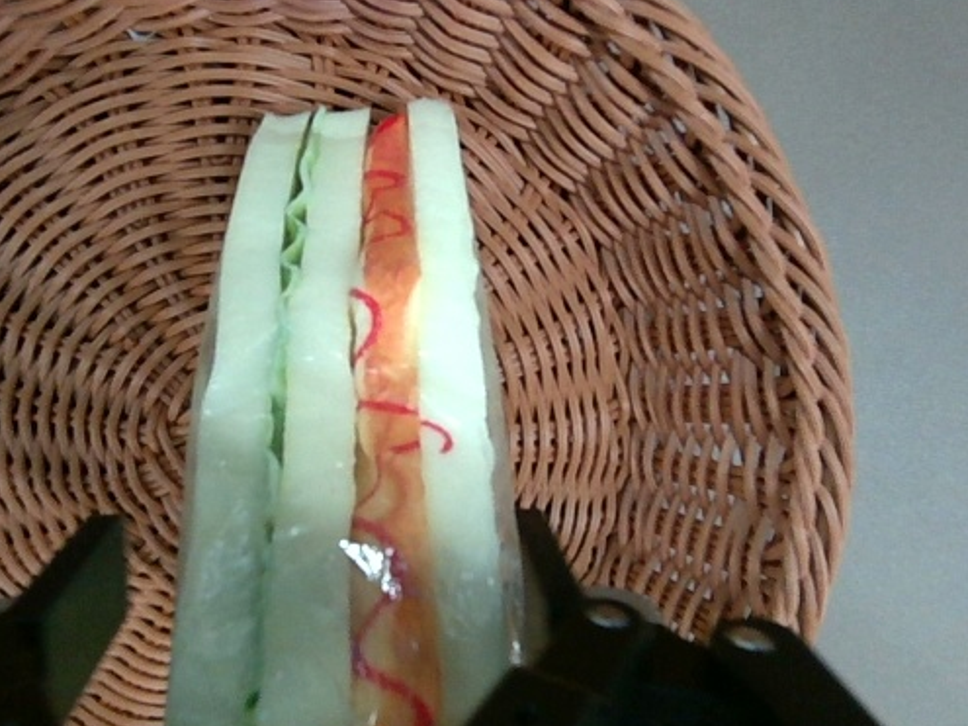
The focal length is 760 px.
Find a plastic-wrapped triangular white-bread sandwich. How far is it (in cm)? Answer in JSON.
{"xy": [349, 586], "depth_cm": 11.2}
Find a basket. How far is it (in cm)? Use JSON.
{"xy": [57, 8], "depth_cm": 17.9}
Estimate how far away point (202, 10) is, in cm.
18.9
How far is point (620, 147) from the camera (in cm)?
18.3
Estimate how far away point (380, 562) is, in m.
0.114
